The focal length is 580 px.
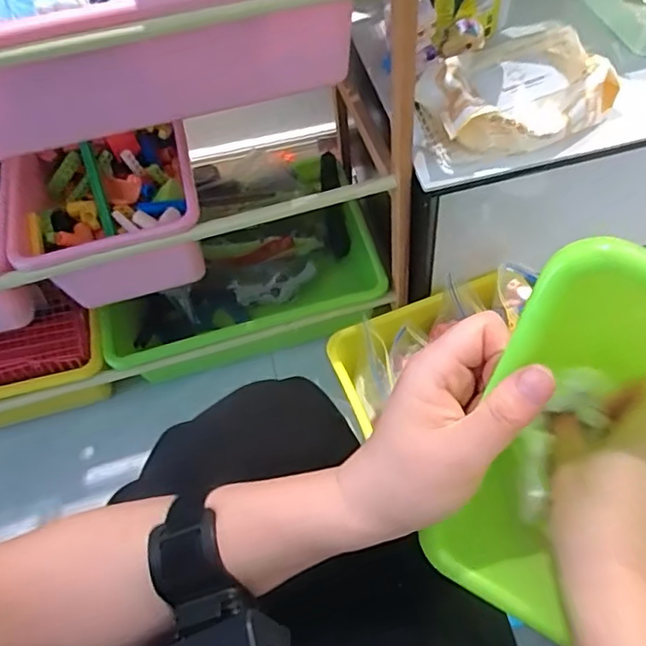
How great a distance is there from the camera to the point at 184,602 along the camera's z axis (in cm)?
29.5

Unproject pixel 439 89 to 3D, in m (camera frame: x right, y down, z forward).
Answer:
(0.127, -0.249, 0.597)

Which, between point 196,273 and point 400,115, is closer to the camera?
point 400,115

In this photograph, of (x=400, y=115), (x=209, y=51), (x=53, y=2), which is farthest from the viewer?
(x=400, y=115)

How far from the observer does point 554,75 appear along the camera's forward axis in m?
0.61

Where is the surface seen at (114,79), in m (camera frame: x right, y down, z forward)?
(-0.159, -0.192, 0.464)

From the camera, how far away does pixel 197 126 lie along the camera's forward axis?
941 mm

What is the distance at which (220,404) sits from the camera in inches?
16.03

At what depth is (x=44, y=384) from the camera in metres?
0.77

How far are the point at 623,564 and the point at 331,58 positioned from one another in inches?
17.04

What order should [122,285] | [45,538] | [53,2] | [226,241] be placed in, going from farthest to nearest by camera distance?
1. [226,241]
2. [122,285]
3. [53,2]
4. [45,538]

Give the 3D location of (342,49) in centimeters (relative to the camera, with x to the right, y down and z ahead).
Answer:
(1.9, -23.4, 48.7)

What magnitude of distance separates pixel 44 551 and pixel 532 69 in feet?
2.04

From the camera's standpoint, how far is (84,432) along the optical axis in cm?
89.3

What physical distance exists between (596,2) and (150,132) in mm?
690

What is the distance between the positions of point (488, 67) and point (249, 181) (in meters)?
0.40

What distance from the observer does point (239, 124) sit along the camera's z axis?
0.96m

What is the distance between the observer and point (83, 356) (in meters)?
0.76

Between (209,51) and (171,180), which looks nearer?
(209,51)

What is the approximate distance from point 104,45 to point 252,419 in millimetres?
294

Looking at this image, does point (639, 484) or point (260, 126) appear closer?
point (639, 484)

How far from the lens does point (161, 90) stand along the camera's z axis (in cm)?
48.5

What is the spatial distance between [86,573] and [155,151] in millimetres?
562
